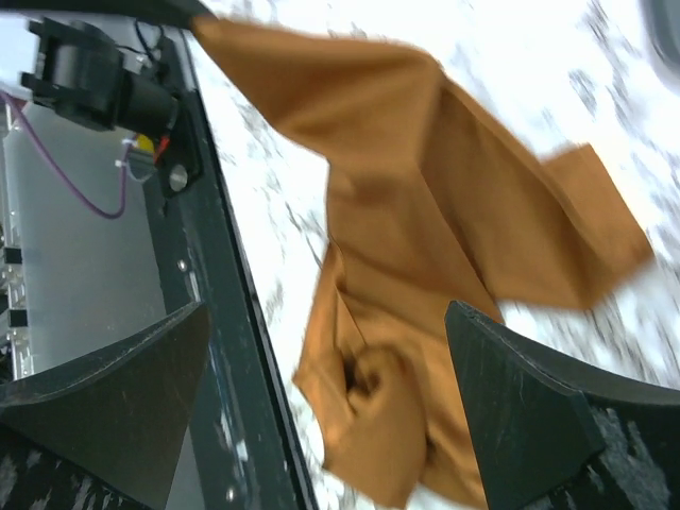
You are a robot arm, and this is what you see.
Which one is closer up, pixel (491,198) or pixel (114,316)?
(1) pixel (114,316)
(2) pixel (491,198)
(2) pixel (491,198)

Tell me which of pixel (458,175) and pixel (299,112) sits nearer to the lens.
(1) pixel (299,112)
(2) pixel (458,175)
(1) pixel (299,112)

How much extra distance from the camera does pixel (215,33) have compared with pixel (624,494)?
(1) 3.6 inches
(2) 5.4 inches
(2) 5.4 inches

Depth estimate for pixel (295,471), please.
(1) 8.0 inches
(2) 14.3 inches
(2) 14.3 inches

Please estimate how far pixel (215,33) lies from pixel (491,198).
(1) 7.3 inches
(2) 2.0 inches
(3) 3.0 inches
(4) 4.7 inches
(1) 7.3 inches

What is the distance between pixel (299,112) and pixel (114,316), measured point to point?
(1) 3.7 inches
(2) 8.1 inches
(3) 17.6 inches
(3) 17.6 inches

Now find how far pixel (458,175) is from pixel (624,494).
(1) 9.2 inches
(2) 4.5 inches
(1) 9.2 inches

